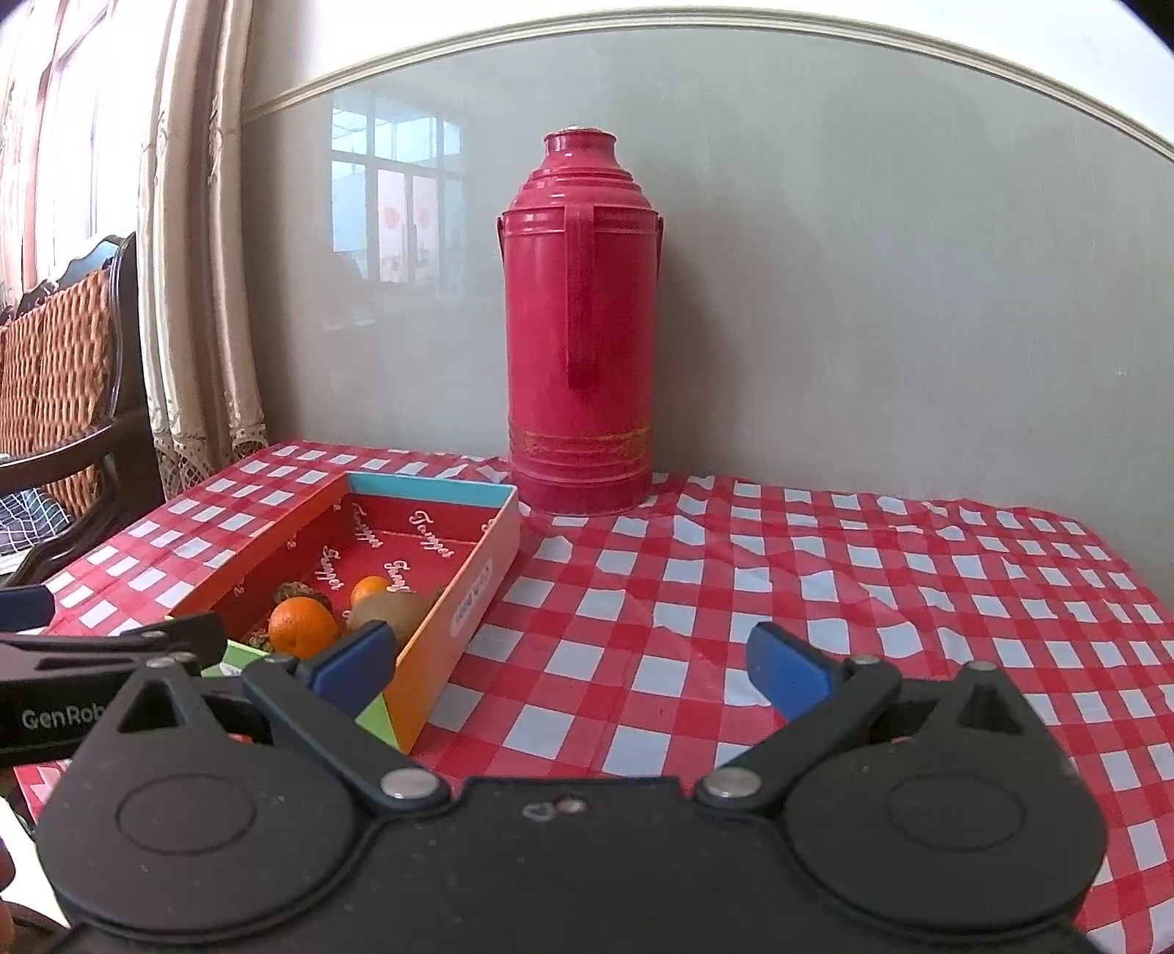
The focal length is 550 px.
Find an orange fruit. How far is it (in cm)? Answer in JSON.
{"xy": [303, 627], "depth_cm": 27.5}
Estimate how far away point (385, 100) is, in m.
0.54
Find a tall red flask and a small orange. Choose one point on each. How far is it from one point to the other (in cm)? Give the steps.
Tall red flask: at (580, 230), depth ≈ 37.2 cm
Small orange: at (373, 584), depth ≈ 34.6 cm
Gap across the image ≈ 29.2 cm
Depth gap = 37.2 − 34.6 = 2.6 cm
Total distance = √(gap across the image² + depth gap²) = √(29.2² + 2.6²) = 29.3 cm
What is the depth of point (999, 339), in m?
0.45
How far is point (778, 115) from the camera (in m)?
0.44
